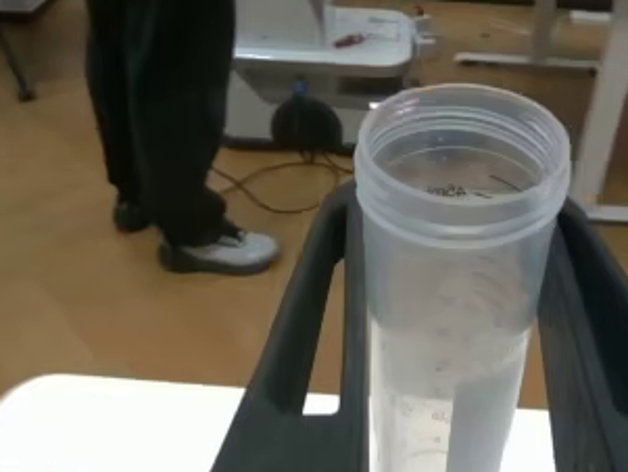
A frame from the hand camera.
Has the point at (324, 101) got more than 0.8m of space between it and the camera? (yes/no)
Yes.
For the point at (238, 349) and the point at (28, 234), which is farther from the camera?
The point at (28, 234).
What's the camera depth reading for the point at (119, 337)?
~1.43m.
Quick one: depth of the point at (249, 251)?
~1.55m.
What's the distance from my viewpoint to the point at (26, 278)?
~1.59m.
Tell me the distance between the camera and the point at (17, 153).
~2.00m.
how far is it the point at (26, 278) to the point at (28, 234)
~0.17m.
